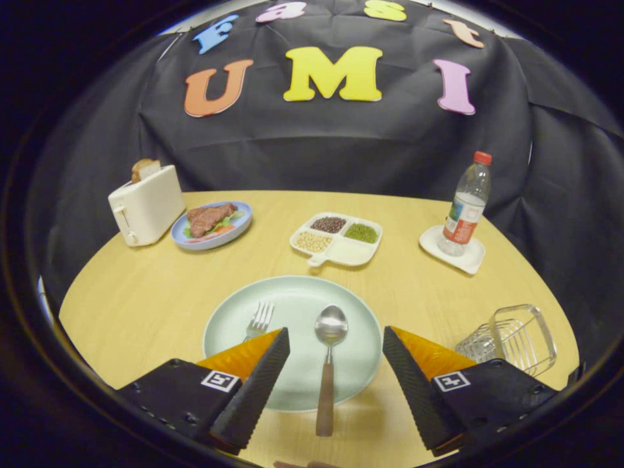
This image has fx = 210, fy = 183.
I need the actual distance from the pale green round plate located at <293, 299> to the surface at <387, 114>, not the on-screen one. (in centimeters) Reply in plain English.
Looks like 72.7 cm.

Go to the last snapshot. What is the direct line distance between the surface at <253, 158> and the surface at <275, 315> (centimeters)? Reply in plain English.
That's roughly 68.2 cm.

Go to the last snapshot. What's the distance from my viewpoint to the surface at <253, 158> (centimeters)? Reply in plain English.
Roughly 73.4 cm from the viewpoint.

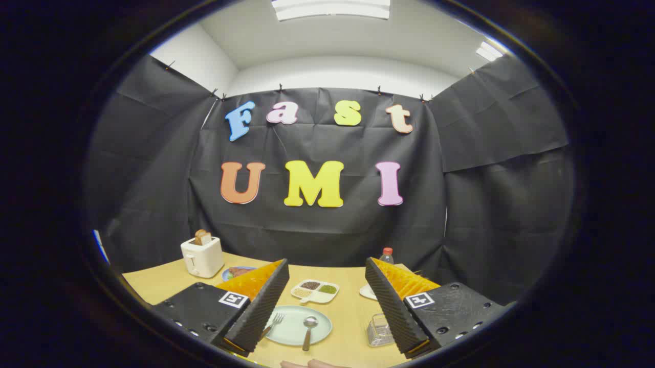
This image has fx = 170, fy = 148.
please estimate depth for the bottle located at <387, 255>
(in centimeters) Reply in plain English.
Close to 48.6 cm.

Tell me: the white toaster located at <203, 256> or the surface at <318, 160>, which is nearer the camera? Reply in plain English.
Looks like the white toaster located at <203, 256>.

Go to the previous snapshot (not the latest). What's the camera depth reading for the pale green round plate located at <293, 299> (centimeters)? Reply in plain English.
It's roughly 27.4 cm from the lens.

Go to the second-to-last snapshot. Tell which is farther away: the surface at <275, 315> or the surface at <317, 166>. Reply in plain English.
The surface at <317, 166>, by depth.

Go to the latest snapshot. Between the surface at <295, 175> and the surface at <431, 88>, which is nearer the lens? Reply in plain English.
The surface at <295, 175> is closest.

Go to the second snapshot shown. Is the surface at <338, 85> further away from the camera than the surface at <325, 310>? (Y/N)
Y.

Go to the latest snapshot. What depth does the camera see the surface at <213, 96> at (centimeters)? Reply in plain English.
101.1 cm or so.

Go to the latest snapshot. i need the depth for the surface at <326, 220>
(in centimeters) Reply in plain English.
Roughly 95.0 cm from the viewpoint.

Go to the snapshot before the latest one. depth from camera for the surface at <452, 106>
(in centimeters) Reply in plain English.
It's 50.8 cm away.

